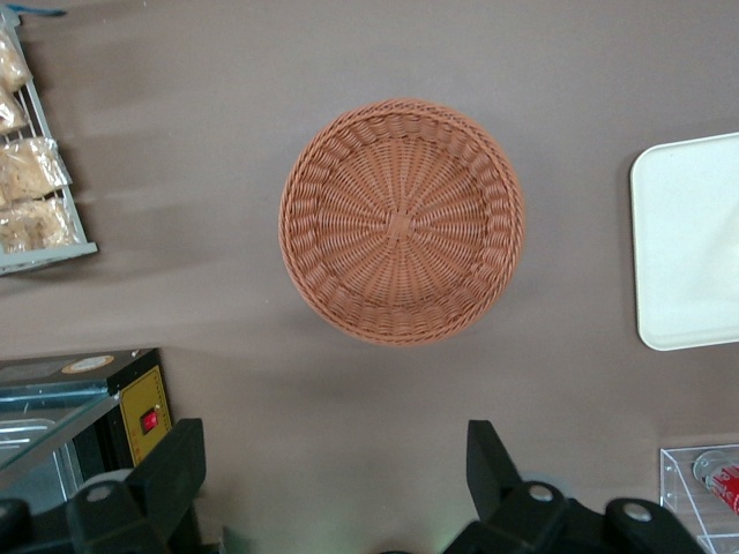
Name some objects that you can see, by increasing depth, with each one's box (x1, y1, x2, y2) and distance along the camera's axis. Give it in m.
1. white plastic tray: [632, 133, 739, 350]; 0.557 m
2. packaged bread: [0, 137, 68, 202]; 0.557 m
3. packaged bread: [0, 199, 81, 254]; 0.565 m
4. round wicker basket: [279, 99, 524, 345]; 0.574 m
5. gray plastic basket: [0, 5, 97, 275]; 0.578 m
6. clear acrylic box: [660, 444, 739, 554]; 0.639 m

